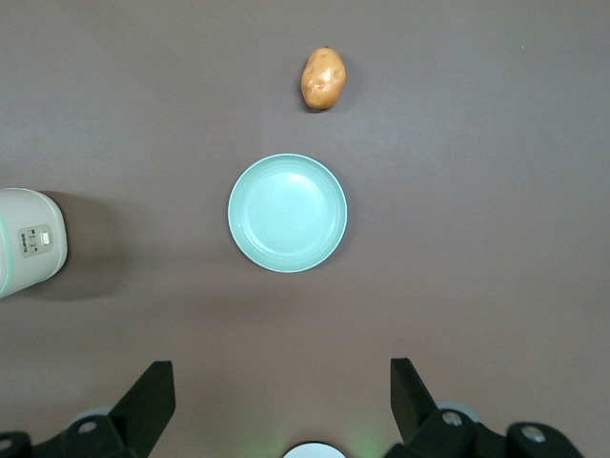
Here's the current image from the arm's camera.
> Depth reading at the small control panel seen at (37, 242) in cm?
54.9 cm
> The pale green plate seen at (287, 213): less than 30 cm from camera?
No
> The orange potato seen at (324, 79): more than 100 cm from the lens or not?
No
> Compute the depth of the spot at (136, 415) in camera coordinates. Measure in cm.
10.9 cm
> Now find how far the small control panel seen at (37, 242) is from the orange potato seen at (324, 79). Measure in cm.
49.8 cm
